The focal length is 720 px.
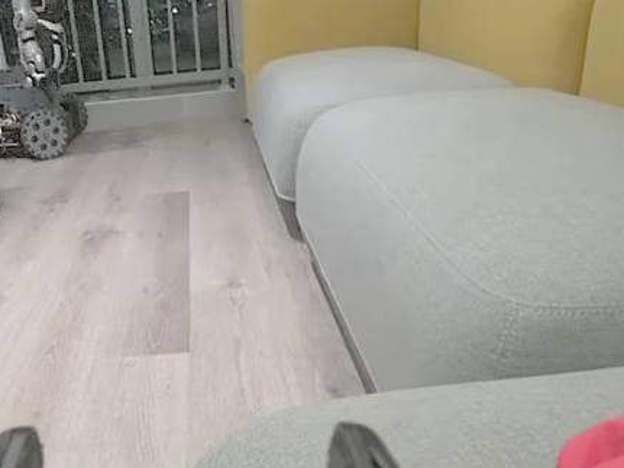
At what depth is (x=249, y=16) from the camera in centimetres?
286.0

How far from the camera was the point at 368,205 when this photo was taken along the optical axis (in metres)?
1.09

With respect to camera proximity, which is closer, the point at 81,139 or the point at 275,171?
the point at 275,171

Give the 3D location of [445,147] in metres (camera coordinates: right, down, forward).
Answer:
(0.195, -0.126, 1.175)

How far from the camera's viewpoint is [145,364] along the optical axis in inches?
50.41

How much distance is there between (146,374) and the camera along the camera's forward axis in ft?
4.09

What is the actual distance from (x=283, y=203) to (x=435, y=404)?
62.77 inches

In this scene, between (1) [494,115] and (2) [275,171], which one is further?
(2) [275,171]

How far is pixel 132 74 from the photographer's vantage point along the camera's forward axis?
3.83m

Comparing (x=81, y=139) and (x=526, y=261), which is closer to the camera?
(x=526, y=261)

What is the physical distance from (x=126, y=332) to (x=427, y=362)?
804mm

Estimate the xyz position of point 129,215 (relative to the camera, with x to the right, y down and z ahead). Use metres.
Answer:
(-0.554, -0.059, 2.200)

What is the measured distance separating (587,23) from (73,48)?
98.03 inches

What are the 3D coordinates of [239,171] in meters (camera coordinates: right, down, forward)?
(-0.258, -0.217, 2.633)

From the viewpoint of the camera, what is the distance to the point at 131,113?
3.66 m

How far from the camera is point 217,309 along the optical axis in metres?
1.51

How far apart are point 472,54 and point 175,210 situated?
963 millimetres

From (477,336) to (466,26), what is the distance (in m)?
1.79

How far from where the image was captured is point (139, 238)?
197.2cm

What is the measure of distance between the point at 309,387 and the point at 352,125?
53.1cm

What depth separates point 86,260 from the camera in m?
1.82

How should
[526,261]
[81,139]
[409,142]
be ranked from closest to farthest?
1. [526,261]
2. [409,142]
3. [81,139]

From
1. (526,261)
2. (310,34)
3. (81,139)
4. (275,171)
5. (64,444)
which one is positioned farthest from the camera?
(81,139)
